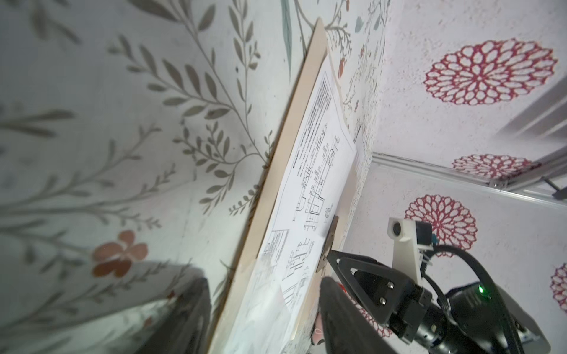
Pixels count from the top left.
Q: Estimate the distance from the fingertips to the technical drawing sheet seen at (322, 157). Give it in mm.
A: 135 millimetres.
